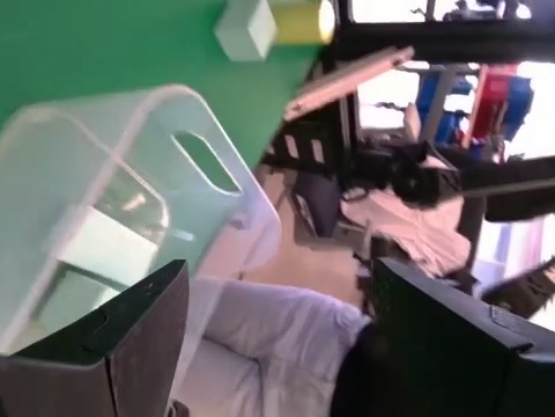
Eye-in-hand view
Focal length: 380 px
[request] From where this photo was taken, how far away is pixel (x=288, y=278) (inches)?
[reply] 87.7 inches
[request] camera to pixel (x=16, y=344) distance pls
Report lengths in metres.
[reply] 0.176 metres
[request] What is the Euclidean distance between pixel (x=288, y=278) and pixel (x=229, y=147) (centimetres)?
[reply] 210.8 centimetres
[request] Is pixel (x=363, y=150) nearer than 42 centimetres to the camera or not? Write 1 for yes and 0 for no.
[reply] 0
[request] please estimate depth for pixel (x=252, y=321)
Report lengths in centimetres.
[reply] 70.3 centimetres
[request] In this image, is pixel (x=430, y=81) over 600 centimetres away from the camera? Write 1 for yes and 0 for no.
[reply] 0
